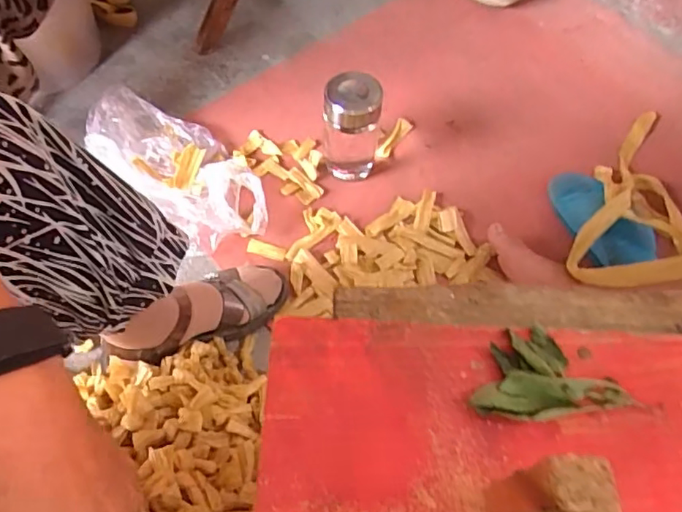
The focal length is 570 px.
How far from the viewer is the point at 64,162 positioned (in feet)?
1.270

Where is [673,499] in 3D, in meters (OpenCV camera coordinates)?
(0.132, 0.097, 0.235)

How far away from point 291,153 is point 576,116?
44.4 centimetres

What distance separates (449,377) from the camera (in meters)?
0.256

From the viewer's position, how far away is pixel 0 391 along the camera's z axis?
0.206m

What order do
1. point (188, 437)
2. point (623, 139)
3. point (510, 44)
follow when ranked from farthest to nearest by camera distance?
point (510, 44), point (623, 139), point (188, 437)

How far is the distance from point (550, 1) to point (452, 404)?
3.357ft

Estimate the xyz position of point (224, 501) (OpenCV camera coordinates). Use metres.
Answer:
(-0.111, 0.235, 0.537)

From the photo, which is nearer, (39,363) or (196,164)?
(39,363)

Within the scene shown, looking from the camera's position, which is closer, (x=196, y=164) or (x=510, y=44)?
(x=196, y=164)

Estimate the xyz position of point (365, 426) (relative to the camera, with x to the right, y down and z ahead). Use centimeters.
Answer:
(1.0, 7.3, 24.4)

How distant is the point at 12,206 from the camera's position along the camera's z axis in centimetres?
33.9

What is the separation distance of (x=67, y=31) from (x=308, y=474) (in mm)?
825

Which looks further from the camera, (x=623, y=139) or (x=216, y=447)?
(x=623, y=139)

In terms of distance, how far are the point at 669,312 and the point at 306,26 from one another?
0.914m

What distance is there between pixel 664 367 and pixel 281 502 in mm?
179

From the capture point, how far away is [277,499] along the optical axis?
227 millimetres

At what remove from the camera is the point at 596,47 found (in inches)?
39.16

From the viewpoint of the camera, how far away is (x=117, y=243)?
0.466 metres

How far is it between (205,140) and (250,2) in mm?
339

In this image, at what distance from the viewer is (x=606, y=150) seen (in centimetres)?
87.4

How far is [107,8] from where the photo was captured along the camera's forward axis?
95.6cm

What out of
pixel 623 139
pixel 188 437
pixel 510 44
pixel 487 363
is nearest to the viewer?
pixel 487 363
